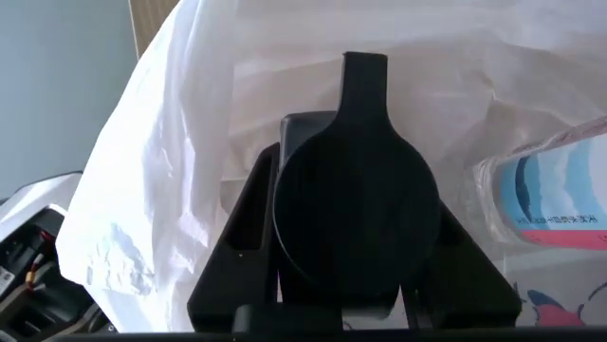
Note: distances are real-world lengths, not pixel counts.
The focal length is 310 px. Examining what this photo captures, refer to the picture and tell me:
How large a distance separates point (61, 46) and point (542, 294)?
1.051 metres

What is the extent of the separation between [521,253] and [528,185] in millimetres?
86

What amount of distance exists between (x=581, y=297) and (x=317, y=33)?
0.782ft

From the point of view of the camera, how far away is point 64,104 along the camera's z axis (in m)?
0.779

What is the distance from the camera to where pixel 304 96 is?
205mm

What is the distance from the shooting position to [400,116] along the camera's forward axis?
0.208 meters

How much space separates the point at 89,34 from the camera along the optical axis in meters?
0.796

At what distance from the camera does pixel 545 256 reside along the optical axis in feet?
0.668

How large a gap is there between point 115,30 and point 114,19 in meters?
0.033

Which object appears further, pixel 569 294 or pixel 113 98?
pixel 113 98

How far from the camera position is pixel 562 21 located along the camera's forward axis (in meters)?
0.188

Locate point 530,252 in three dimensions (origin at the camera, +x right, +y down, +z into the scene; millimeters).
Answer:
(152, 55, 204)

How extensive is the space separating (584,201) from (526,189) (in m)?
0.030

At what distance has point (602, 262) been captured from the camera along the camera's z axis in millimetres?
200

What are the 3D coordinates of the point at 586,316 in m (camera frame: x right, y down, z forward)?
(0.181, 0.094, 0.196)

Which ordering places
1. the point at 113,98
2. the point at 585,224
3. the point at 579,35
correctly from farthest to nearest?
the point at 113,98 → the point at 579,35 → the point at 585,224

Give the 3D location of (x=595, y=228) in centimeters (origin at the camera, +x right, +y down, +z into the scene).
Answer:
(11.1, 2.3, 11.7)

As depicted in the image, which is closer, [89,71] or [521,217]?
[521,217]

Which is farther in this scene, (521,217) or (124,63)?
(124,63)

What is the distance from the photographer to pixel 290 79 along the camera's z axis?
201 mm

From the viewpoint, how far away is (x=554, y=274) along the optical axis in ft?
0.661

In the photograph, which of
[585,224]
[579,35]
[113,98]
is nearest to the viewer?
[585,224]

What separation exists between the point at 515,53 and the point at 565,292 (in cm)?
15.7
